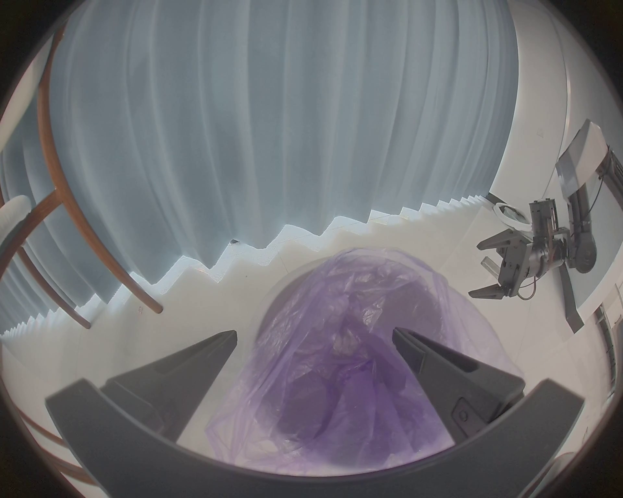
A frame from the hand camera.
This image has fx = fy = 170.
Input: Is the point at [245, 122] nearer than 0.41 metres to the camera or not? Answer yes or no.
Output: Yes.
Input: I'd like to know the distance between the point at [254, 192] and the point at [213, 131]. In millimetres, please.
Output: 182 millimetres.
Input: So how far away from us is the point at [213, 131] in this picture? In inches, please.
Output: 12.0 inches.
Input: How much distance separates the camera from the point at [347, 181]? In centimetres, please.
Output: 57.3 centimetres.
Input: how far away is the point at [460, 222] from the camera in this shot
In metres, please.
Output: 0.783 metres.
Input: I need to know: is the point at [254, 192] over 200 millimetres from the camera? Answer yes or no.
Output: Yes.
